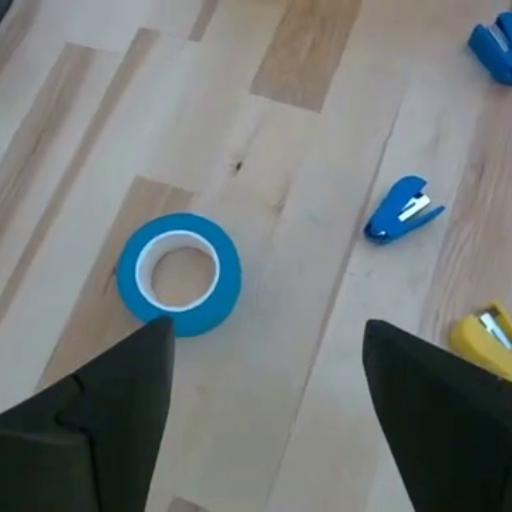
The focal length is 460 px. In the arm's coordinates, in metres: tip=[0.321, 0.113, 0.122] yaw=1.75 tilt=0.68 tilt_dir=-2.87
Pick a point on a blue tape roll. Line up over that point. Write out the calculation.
Blue tape roll: at (177, 232)
Where the gripper would land: (266, 374)
Gap right in the image ≈ -0.045 m
Gap up in the image ≈ 0.070 m
Image right, in the arm's axes = (cos(yaw), sin(yaw)) = (cos(1.75), sin(1.75)) = (-0.178, 0.984)
Image up, in the arm's axes = (-sin(yaw), cos(yaw)) = (-0.984, -0.178)
Move = gap right · image right + gap up · image up = -0.045 · (-0.178, 0.984) + 0.070 · (-0.984, -0.178) = (-0.061, -0.057) m
New position = tip + move = (0.321, 0.113) + (-0.061, -0.057) = (0.260, 0.056) m
Length of the move = √((-0.061)² + (-0.057)²) = 0.083 m
Lined up before moving (within 0.02 m)? 0.083 ≥ 0.02, so no
